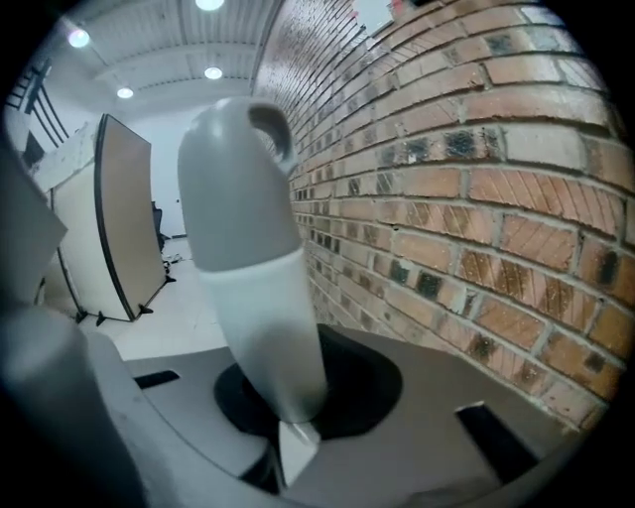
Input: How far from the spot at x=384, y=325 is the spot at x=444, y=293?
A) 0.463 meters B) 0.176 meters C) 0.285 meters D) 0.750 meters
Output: B) 0.176 meters
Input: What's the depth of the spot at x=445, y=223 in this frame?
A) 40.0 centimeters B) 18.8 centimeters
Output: B) 18.8 centimeters
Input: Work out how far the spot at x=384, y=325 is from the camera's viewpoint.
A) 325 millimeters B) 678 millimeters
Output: A) 325 millimeters
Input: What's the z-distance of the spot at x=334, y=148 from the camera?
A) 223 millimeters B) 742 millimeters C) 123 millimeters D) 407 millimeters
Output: D) 407 millimeters
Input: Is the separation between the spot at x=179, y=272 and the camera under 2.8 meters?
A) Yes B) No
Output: A) Yes
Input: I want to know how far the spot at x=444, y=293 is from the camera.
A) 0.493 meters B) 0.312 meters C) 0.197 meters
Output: C) 0.197 meters
